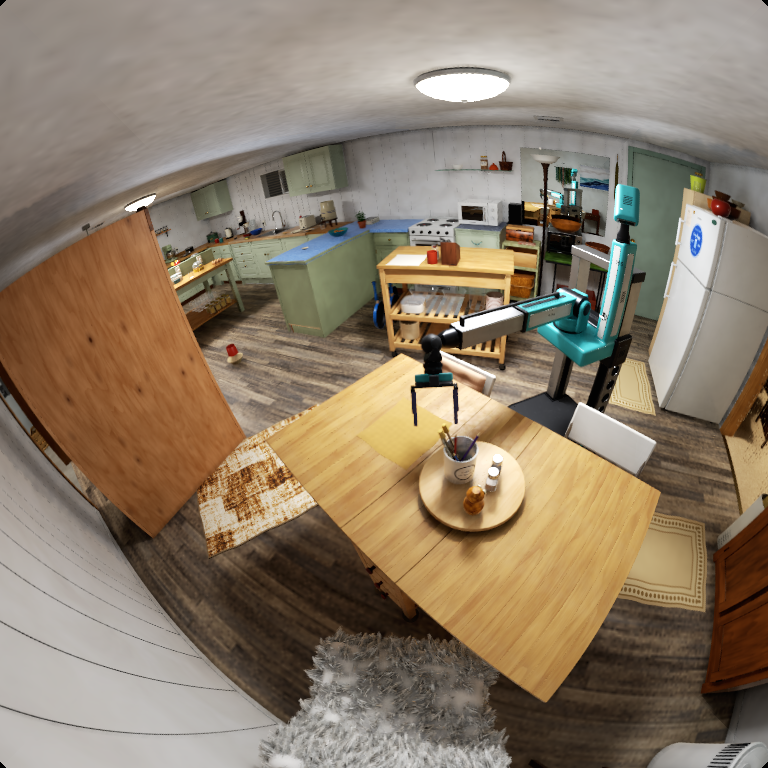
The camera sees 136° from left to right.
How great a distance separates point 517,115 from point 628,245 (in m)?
2.056

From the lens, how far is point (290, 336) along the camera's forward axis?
3695 millimetres

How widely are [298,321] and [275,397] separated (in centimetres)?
115.2

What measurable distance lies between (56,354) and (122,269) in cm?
58.8

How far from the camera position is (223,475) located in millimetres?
2151

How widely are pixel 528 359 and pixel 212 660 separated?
3.288 m

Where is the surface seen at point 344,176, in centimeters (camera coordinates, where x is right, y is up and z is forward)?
(-56.6, 297.3, 397.5)

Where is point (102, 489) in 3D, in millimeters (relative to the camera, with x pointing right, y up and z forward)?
(-1706, -640, 1370)

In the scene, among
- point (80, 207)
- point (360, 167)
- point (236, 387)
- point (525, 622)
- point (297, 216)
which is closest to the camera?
point (525, 622)

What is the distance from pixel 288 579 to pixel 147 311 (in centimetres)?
172.8

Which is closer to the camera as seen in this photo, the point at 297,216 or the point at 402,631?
the point at 402,631

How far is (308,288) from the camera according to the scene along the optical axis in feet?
10.529

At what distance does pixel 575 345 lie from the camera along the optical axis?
129.6 centimetres

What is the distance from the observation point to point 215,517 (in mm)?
1862

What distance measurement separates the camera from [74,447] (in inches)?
47.13

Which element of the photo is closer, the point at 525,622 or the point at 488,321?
the point at 525,622

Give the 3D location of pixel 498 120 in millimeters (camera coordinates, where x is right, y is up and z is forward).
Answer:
(1158, 2664, 2376)

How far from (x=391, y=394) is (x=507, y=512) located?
75.5 centimetres

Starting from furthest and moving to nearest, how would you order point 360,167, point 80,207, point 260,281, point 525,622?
point 260,281 > point 360,167 > point 80,207 > point 525,622

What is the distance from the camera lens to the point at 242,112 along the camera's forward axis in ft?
3.631

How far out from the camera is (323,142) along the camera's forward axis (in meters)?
3.368

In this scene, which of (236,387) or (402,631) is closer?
(402,631)

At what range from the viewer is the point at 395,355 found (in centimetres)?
303.0
